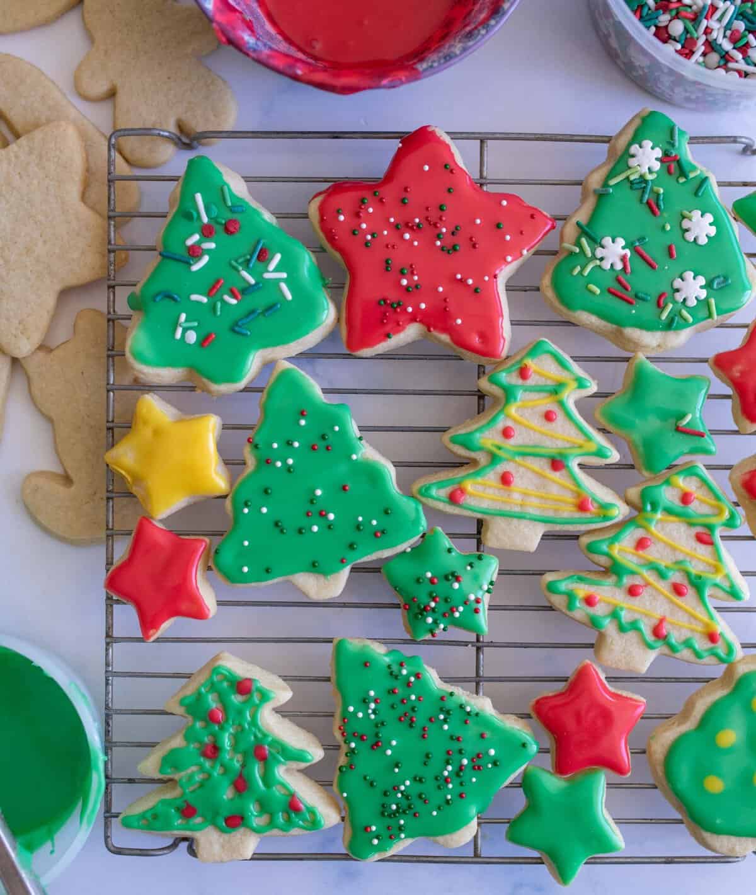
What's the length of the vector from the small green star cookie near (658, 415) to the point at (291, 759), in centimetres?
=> Somewhere around 18.8 cm.
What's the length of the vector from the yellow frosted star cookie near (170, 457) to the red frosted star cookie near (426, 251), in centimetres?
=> Somewhere around 12.3 cm.
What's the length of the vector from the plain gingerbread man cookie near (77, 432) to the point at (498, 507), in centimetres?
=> Somewhere around 16.8 cm.
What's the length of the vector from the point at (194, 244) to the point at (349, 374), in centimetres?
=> Somewhere around 8.0 cm.
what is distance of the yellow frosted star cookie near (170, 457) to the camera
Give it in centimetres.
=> Roughly 48.8 cm from the viewpoint.
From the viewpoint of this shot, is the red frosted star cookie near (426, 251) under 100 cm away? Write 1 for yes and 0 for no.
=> 1
